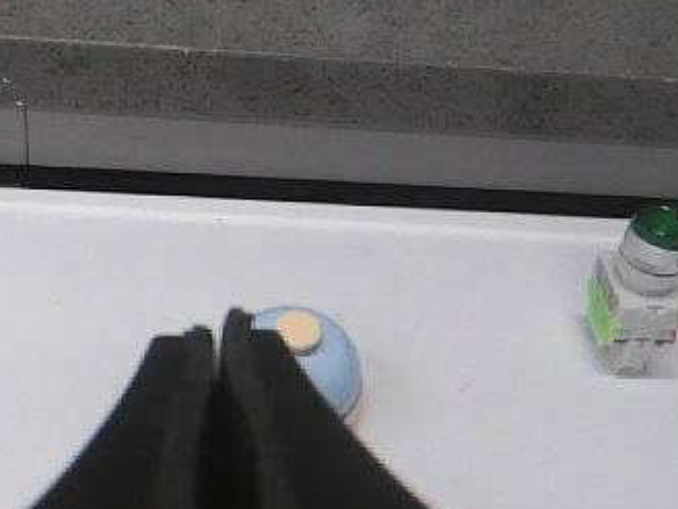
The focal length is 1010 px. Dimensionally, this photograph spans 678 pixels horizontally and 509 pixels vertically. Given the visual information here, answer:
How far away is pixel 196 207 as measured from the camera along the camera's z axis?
1.759ft

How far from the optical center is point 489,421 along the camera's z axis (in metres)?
0.463

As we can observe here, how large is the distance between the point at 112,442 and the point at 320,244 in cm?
43.8

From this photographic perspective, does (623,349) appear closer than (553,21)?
Yes

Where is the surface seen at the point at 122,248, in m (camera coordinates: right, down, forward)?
(-0.109, -0.003, 0.505)

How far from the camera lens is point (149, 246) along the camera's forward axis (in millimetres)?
508

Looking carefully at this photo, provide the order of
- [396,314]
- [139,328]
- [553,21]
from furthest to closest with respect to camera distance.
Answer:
1. [553,21]
2. [396,314]
3. [139,328]

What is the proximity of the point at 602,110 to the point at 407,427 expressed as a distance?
0.191 m

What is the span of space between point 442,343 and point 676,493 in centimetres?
11.4

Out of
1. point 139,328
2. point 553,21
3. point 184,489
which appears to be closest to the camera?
point 184,489

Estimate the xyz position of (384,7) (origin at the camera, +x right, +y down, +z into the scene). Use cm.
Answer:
(2.4, -13.1, 53.3)

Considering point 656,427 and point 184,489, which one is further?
point 656,427

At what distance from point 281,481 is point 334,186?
1.571 ft

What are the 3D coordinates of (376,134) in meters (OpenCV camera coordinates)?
(0.020, -0.063, 0.535)

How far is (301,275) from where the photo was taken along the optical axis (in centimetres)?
51.2

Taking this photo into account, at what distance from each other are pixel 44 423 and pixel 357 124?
8.38 inches

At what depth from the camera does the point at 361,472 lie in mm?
88

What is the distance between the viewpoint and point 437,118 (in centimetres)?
51.6

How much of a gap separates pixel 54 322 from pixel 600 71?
11.41 inches

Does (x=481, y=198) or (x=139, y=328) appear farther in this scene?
(x=481, y=198)

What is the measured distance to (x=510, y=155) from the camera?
0.557m

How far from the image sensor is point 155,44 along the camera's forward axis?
0.472m

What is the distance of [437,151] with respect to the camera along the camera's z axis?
1.801 ft
